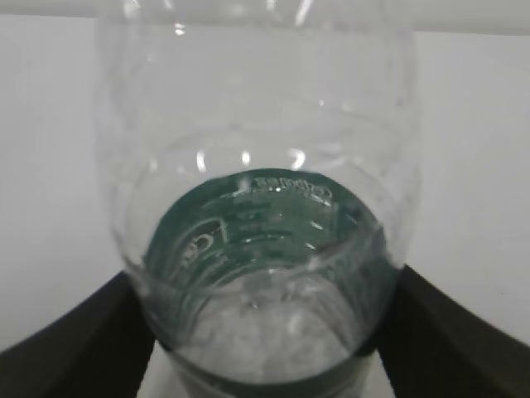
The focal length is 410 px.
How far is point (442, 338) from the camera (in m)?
0.078
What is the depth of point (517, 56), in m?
0.332
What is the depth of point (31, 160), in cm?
25.0
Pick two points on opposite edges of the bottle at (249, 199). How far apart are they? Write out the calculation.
Physical size ≈ 16.9 cm
Edges: (105, 199), (416, 199)
Size in the image = 416 - 105 = 311 px
